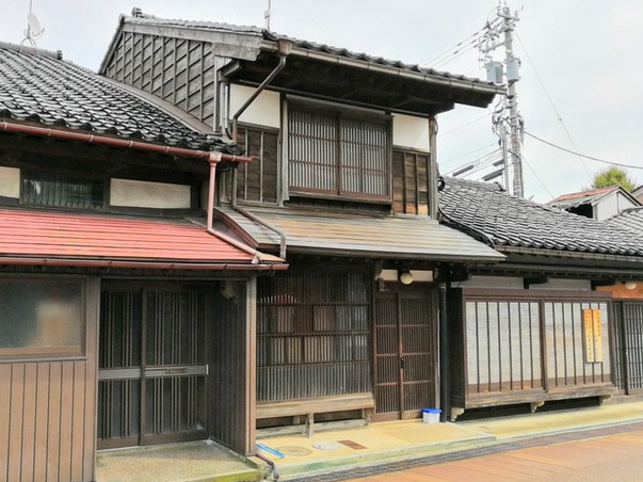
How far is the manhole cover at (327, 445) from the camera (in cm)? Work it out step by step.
Endpoints: (312, 445), (338, 445)
Physical size ≈ 31.2 cm
Size in pixels = 338 - 312 = 26 px
Focal length ≈ 660 px
Distance from the camera = focal length · physical size / size in pixels = 660 · 31.2 / 26 = 792.0 cm
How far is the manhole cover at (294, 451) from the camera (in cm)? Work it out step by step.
Endpoints: (279, 450), (312, 451)
Physical size ≈ 36.7 cm
Size in pixels = √((312 - 279)² + (451 - 450)²) = 33 px
Distance from the camera = focal length · physical size / size in pixels = 660 · 36.7 / 33 = 734.0 cm
